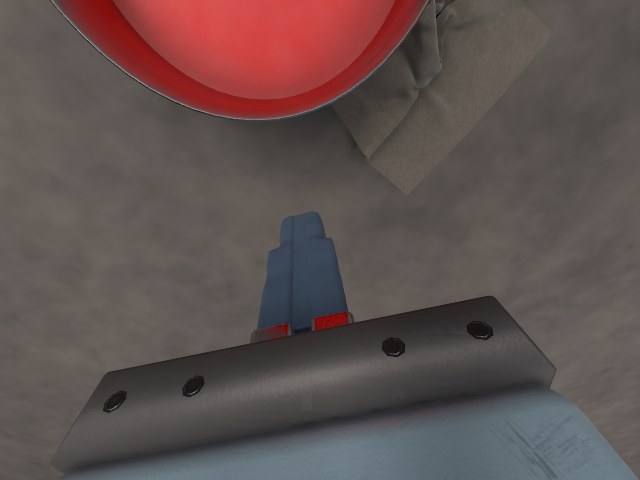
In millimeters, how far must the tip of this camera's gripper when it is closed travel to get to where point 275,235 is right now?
299

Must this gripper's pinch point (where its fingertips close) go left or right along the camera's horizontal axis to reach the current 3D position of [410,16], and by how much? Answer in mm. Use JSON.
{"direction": "right", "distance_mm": 70}

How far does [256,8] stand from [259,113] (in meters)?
0.096

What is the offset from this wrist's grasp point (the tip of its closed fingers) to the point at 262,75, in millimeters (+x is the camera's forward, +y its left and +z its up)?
(110, 46, 150)

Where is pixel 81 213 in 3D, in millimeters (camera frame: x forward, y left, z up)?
(408, 340, 38)

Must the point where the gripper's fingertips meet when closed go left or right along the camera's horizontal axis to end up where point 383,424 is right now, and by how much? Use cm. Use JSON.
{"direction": "right", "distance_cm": 1.8}

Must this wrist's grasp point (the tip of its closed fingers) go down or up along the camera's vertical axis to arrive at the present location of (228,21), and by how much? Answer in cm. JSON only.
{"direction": "up", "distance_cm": 18.3}

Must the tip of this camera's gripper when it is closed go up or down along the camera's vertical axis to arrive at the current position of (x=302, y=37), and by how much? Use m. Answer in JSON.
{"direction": "up", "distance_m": 0.176}

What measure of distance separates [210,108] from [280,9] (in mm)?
109

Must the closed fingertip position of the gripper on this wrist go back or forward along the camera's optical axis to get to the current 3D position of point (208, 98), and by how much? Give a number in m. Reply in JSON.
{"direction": "forward", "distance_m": 0.069}

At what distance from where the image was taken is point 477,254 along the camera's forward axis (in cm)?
48.9

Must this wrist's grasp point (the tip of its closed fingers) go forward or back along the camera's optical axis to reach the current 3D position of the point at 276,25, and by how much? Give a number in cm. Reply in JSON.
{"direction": "forward", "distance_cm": 9.2}

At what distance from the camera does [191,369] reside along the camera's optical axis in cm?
6.5

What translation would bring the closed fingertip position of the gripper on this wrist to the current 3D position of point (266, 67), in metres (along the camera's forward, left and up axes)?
(0.107, 0.041, 0.155)

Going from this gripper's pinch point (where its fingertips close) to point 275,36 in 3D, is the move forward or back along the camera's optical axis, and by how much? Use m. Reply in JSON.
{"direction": "forward", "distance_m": 0.096}

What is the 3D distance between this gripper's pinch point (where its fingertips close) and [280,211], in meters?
0.279

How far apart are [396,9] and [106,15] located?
0.715ft

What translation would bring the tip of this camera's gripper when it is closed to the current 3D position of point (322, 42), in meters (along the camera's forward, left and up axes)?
(0.100, -0.010, 0.173)

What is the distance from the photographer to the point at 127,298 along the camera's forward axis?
1.616ft

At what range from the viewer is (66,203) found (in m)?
0.399
